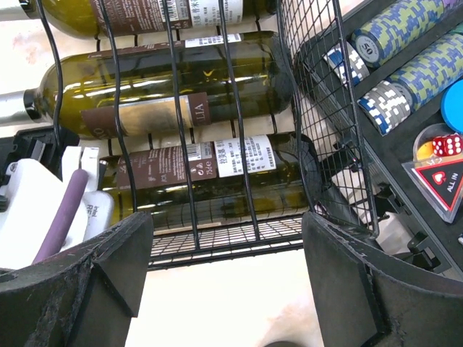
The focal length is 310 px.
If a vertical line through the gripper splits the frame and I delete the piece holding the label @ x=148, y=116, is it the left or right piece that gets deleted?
left
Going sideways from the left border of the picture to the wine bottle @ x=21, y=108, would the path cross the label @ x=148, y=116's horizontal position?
no
